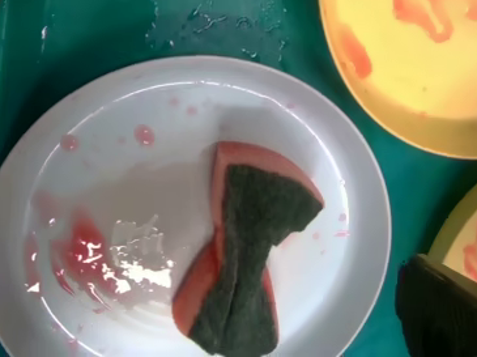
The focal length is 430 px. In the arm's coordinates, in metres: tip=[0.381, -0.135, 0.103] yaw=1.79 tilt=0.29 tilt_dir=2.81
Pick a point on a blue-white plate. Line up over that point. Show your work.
Blue-white plate: pixel (105, 147)
Where the gripper would land: (161, 148)
Offset right in the picture ≈ -0.025 m
Offset up in the picture ≈ 0.002 m
Picture right, in the arm's axes = (cos(yaw), sin(yaw)) = (cos(1.79), sin(1.79)) = (-0.217, 0.976)
Picture up, in the arm's axes = (-sin(yaw), cos(yaw)) = (-0.976, -0.217)
Move = offset right × picture right + offset up × picture up = -0.025 × (-0.217, 0.976) + 0.002 × (-0.976, -0.217) = (0.003, -0.025) m
Goal = tip + move = (0.381, -0.135) + (0.003, -0.025) = (0.384, -0.160) m
Distance to move = √(0.003² + (-0.025)²) = 0.025 m
Lined up to begin with (within 0.02 m)? 0.025 ≥ 0.02, so no
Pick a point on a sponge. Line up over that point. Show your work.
Sponge: pixel (248, 254)
Where the gripper would land: (161, 148)
Offset right in the picture ≈ 0.035 m
Offset up in the picture ≈ -0.040 m
Picture right, in the arm's axes = (cos(yaw), sin(yaw)) = (cos(1.79), sin(1.79)) = (-0.217, 0.976)
Picture up, in the arm's axes = (-sin(yaw), cos(yaw)) = (-0.976, -0.217)
Move = offset right × picture right + offset up × picture up = 0.035 × (-0.217, 0.976) + (-0.040) × (-0.976, -0.217) = (0.031, 0.043) m
Goal = tip + move = (0.381, -0.135) + (0.031, 0.043) = (0.412, -0.092) m
Distance to move = √(0.031² + 0.043²) = 0.053 m
Lined up to begin with (within 0.02 m)? 0.053 ≥ 0.02, so no
